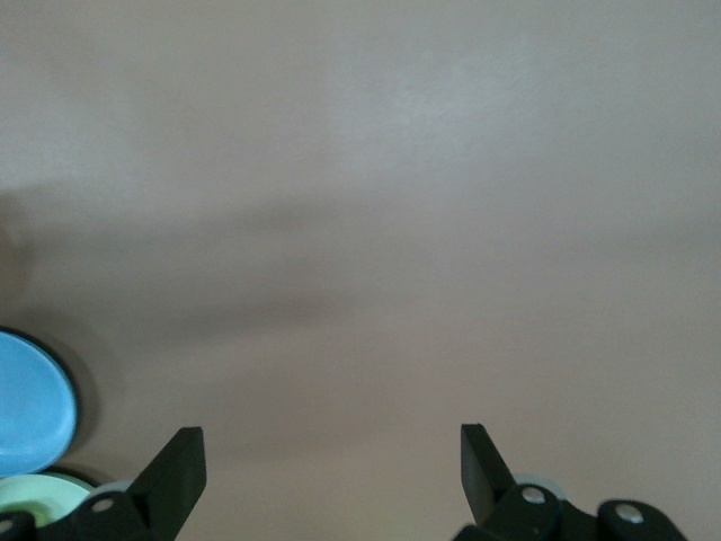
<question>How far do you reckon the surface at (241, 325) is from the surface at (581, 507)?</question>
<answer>about 20.6 inches</answer>
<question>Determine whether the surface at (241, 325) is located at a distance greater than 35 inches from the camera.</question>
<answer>no</answer>
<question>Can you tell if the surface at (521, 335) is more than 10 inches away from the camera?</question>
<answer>yes</answer>
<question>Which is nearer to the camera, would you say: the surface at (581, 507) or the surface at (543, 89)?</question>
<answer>the surface at (543, 89)</answer>
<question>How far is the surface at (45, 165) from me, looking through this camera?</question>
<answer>about 18.7 inches</answer>
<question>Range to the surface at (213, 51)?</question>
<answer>about 17.6 inches</answer>
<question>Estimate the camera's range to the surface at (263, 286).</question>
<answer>about 20.2 inches</answer>
